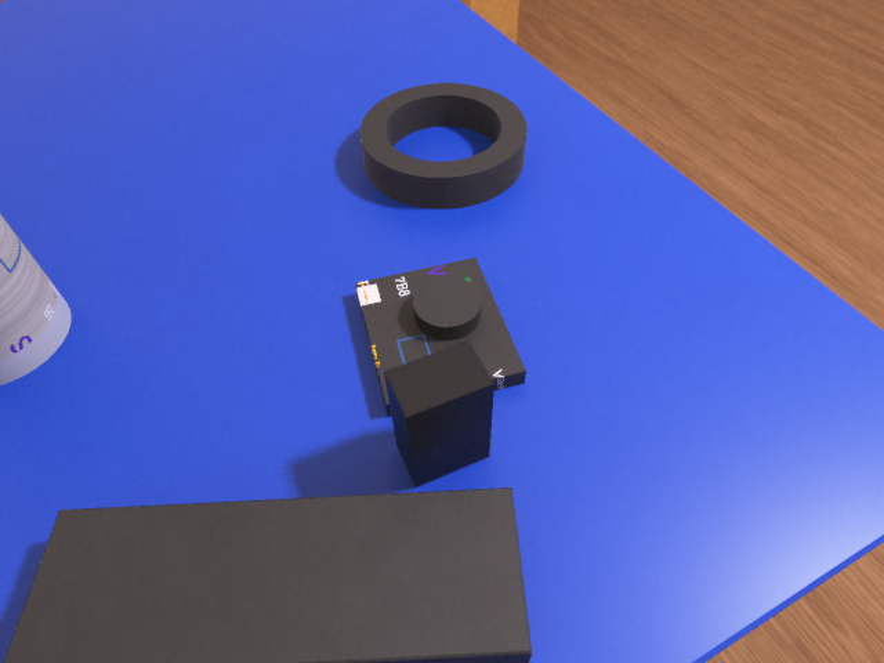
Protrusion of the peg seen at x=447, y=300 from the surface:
0.4 inches
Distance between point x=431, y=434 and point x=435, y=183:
7.2 inches
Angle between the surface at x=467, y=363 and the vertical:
90°
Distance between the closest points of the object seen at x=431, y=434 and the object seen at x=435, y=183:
6.0 inches
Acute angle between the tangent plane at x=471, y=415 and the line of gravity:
0°
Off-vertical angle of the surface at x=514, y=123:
90°
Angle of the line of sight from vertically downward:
39°
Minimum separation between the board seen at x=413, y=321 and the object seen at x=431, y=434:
0.4 inches
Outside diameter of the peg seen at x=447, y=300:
1.3 inches
